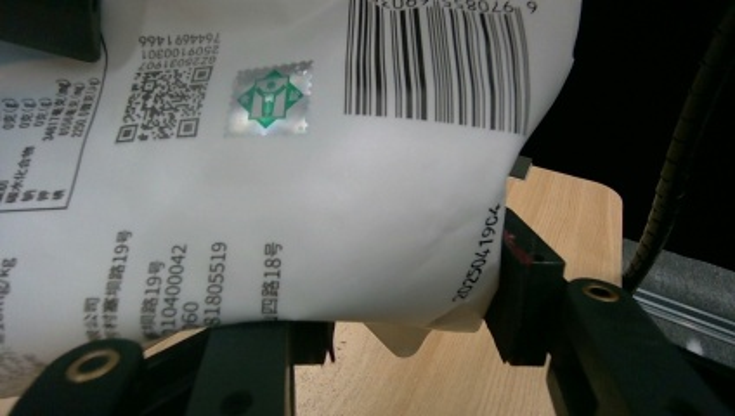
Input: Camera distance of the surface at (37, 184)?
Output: Approximately 2.7 inches
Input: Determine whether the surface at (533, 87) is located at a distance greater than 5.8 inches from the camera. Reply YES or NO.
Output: NO
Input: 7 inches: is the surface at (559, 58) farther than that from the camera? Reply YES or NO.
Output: NO
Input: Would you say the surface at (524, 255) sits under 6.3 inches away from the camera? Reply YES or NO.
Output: YES
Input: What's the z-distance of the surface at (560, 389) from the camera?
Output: Approximately 2.8 inches
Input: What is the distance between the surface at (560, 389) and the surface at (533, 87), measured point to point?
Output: Approximately 2.3 inches
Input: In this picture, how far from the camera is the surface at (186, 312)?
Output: Approximately 2.5 inches
